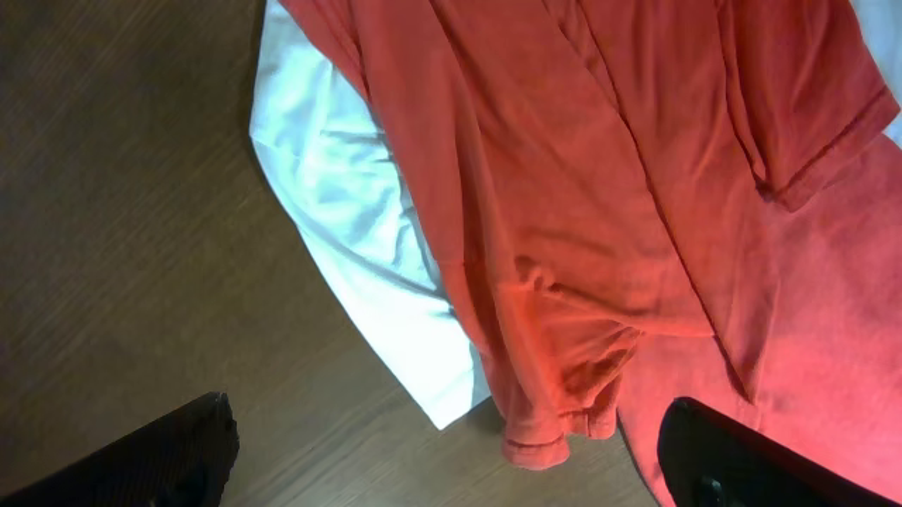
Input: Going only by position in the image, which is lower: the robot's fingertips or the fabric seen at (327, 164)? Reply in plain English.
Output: The robot's fingertips are lower in the image.
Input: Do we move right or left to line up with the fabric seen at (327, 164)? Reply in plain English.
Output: It's left for the fabric seen at (327, 164).
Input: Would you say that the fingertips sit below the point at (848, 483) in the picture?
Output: No.
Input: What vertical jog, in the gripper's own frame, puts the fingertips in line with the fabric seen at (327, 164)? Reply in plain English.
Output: Around 8 millimeters up, I think.
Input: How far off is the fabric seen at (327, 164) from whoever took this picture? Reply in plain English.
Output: 262 millimeters from the camera.
